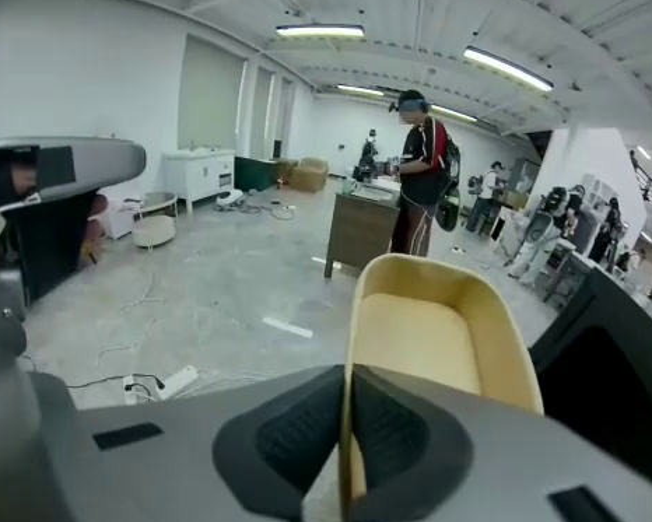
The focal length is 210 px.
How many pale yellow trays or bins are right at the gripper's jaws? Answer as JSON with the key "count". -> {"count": 1}
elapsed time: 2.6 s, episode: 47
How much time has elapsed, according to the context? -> 2.6 s
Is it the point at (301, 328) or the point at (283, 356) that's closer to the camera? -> the point at (283, 356)
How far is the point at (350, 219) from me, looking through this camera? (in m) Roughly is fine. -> about 1.6 m
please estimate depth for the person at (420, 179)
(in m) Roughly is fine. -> about 1.5 m
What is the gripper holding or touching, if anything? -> A pale yellow tray or bin
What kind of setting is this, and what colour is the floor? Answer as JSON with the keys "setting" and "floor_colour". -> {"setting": "large indoor workspace", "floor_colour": "grey"}
